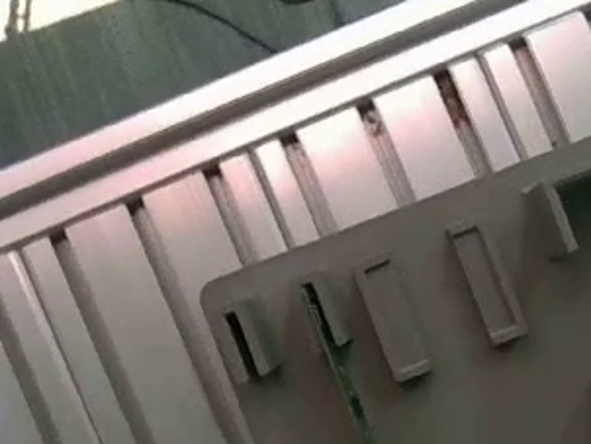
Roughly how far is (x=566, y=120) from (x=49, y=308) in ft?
0.860

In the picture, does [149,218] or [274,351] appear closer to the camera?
[274,351]

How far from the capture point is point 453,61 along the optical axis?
0.374 m

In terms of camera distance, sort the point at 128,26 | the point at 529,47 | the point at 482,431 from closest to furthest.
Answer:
1. the point at 482,431
2. the point at 529,47
3. the point at 128,26

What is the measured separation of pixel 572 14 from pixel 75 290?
27.3 cm

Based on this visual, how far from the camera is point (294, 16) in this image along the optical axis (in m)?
1.249

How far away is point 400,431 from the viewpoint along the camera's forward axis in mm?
352

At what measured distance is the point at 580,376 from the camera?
34.2 cm

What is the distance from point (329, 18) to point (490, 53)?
0.903m

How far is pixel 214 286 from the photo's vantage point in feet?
1.217

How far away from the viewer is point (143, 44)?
50.19 inches

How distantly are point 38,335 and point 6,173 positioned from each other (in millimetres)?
78

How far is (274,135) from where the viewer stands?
38.3cm

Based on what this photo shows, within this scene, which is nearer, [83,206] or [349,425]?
[349,425]

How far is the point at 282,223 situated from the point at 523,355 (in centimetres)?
13.0

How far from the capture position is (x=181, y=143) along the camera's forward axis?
1.281ft

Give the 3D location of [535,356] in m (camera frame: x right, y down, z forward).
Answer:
(0.111, 0.063, 0.346)

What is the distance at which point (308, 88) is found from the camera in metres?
0.386

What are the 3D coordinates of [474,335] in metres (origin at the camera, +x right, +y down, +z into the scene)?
(0.083, 0.053, 0.351)

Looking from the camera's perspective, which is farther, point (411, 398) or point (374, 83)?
point (374, 83)

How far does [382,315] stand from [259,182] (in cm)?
8.9

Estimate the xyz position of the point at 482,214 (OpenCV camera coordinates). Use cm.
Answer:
(8.7, -0.4, 35.5)

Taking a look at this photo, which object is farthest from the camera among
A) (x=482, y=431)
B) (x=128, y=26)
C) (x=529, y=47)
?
(x=128, y=26)
